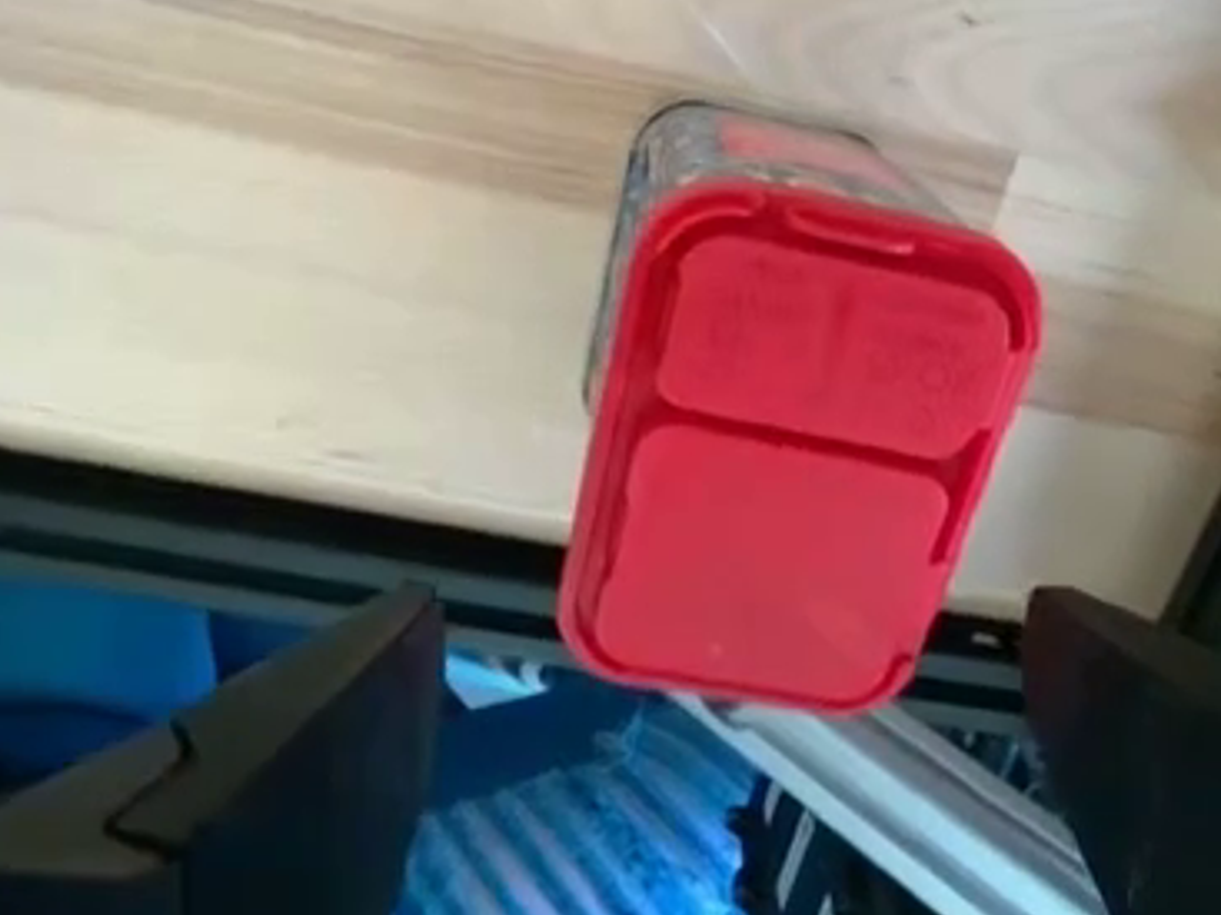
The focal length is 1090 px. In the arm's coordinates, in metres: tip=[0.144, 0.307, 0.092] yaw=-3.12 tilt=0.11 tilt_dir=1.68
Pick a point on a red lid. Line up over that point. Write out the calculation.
Red lid: pixel (830, 321)
Where the gripper would land: (730, 517)
Offset right in the image ≈ 0.010 m
Offset up in the image ≈ 0.025 m
Image right, in the arm's axes = (cos(yaw), sin(yaw)) = (cos(-3.12), sin(-3.12)) = (-1.000, -0.022)
Image up, in the arm's axes = (-sin(yaw), cos(yaw)) = (0.022, -1.000)
Move = offset right × image right + offset up × image up = 0.010 × (-1.000, -0.022) + 0.025 × (0.022, -1.000) = (-0.009, -0.025) m
New position = tip + move = (0.144, 0.307) + (-0.009, -0.025) = (0.135, 0.282) m
Distance to move = √((-0.009)² + (-0.025)²) = 0.027 m
Lined up to begin with (within 0.02 m)? 0.027 ≥ 0.02, so no
